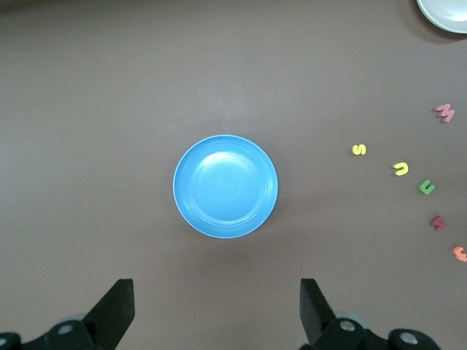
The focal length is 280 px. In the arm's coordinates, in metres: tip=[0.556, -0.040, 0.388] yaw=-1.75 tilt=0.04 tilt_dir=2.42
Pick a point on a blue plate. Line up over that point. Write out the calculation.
Blue plate: pixel (226, 186)
Going straight down, the gripper lands at: (234, 186)
Offset right in the image: about -0.015 m
Offset up in the image: about 0.000 m
Image right, in the arm's axes = (cos(yaw), sin(yaw)) = (cos(-1.75), sin(-1.75)) = (-0.178, -0.984)
Image up, in the arm's axes = (-sin(yaw), cos(yaw)) = (0.984, -0.178)
Move = offset right * image right + offset up * image up = -0.015 * (-0.178, -0.984) + 0.000 * (0.984, -0.178) = (0.003, 0.015) m
Goal = tip + move = (0.556, -0.040) + (0.003, 0.015) = (0.559, -0.025) m
Length of the move = sqrt(0.003^2 + 0.015^2) = 0.015 m
Lined up before the move (within 0.02 m)? 0.015 < 0.02, so yes
